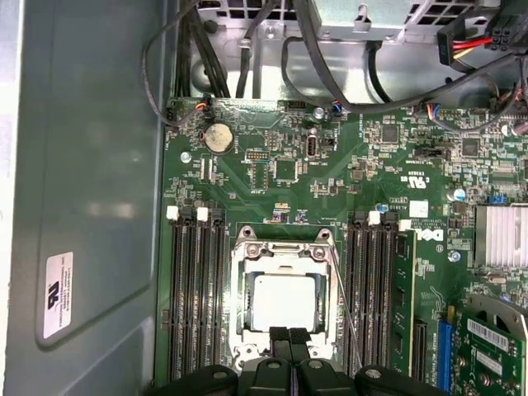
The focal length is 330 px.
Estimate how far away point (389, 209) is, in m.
0.233
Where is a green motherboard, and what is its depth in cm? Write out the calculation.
Location: (393, 185)
Edges: (160, 241), (475, 250)
Span in the image = √((475 − 160)² + (250 − 241)²) = 315 px
Real span ≈ 22.6 cm
Distance from the camera = focal length × real span ÷ span in the image = 330 × 22.6 ÷ 315 = 23.7 cm
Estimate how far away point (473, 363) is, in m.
0.195
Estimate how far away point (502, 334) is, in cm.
17.3
